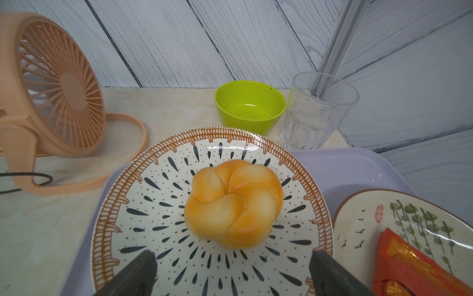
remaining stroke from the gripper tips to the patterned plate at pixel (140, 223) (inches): 2.0
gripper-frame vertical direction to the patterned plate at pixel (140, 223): down
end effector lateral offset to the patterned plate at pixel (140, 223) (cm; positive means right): -8.9
